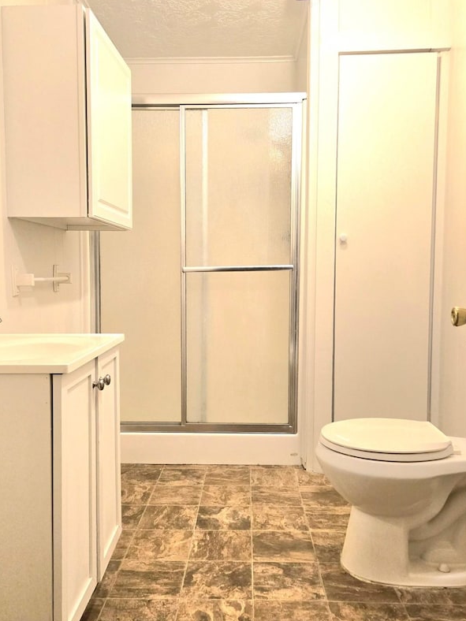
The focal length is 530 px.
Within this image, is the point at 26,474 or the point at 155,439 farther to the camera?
the point at 155,439

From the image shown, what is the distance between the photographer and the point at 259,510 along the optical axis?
7.70 feet

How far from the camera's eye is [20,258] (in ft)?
6.46

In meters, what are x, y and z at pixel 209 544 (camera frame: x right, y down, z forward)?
(-0.09, 0.90, 2.04)

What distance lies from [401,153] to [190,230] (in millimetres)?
1179

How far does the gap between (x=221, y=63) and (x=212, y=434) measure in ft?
7.56

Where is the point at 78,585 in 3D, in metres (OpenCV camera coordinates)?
(-0.41, 0.74, 1.42)

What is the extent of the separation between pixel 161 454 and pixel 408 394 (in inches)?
54.4

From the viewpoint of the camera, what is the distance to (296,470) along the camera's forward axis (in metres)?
2.86

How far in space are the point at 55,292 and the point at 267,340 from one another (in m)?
1.21

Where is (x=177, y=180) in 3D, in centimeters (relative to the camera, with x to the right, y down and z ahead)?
(-31, -73, 299)

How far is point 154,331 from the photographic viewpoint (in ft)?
9.99

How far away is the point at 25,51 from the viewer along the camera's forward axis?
72.5 inches

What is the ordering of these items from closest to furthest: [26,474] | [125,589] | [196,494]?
[26,474] < [125,589] < [196,494]

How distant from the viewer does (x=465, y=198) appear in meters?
2.35

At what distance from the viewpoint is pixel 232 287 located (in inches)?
119

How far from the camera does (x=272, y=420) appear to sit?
3010mm

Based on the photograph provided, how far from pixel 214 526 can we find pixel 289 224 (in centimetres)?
162

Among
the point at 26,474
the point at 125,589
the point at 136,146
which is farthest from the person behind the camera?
the point at 136,146

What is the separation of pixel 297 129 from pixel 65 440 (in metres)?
2.19

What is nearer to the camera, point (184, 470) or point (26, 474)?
point (26, 474)

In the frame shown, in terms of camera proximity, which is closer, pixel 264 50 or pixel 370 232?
pixel 370 232

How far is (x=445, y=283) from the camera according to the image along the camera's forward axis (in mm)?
2630
